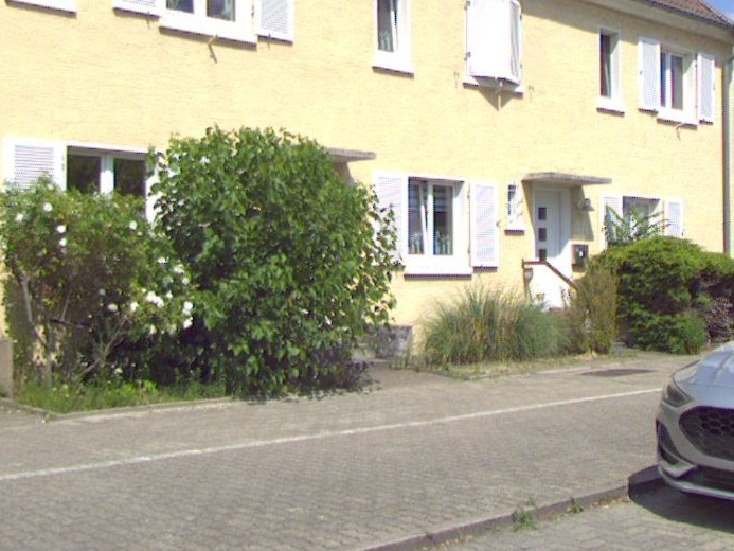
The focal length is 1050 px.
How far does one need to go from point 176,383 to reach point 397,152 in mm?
6182

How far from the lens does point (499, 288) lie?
14.9 meters

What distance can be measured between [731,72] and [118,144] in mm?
14423

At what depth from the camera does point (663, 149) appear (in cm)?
2046

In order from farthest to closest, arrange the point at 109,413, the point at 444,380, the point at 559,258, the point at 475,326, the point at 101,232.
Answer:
the point at 559,258 > the point at 475,326 > the point at 444,380 > the point at 101,232 > the point at 109,413

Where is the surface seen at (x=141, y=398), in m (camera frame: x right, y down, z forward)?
(-2.18, 1.14, 10.09)

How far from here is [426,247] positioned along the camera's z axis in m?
16.2

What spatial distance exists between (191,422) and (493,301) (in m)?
6.60

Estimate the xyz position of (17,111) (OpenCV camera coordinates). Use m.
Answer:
(-3.90, -1.75, 11.49)

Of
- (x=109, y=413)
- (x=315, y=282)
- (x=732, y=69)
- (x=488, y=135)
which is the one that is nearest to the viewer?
(x=109, y=413)

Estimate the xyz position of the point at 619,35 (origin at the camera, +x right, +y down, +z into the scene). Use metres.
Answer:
(4.62, -4.26, 19.59)

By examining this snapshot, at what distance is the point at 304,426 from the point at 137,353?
3.06 m

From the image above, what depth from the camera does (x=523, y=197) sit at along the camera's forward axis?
17525 mm

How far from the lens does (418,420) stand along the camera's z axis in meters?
9.60

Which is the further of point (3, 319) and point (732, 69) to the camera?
point (732, 69)

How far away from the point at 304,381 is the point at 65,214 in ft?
10.8

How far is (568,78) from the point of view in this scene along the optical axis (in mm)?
18377

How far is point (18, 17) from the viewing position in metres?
11.5

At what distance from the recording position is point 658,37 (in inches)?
796

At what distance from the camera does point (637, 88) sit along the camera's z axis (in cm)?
1987

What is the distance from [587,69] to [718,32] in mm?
4525

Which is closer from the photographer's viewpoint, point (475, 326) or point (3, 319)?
point (3, 319)
